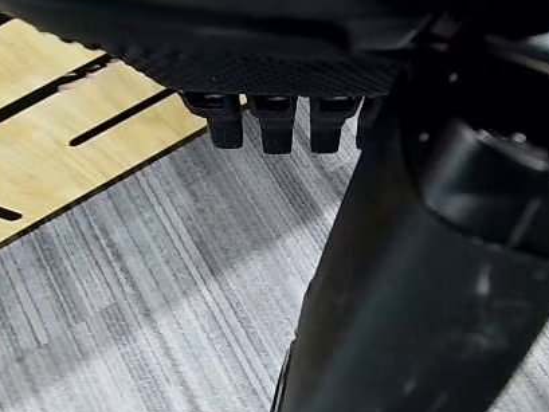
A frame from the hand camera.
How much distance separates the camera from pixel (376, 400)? about 6.9 centimeters
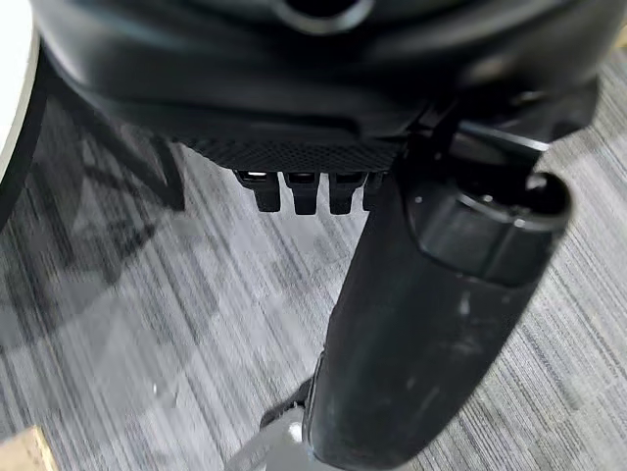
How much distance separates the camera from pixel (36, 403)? about 56.1 centimeters
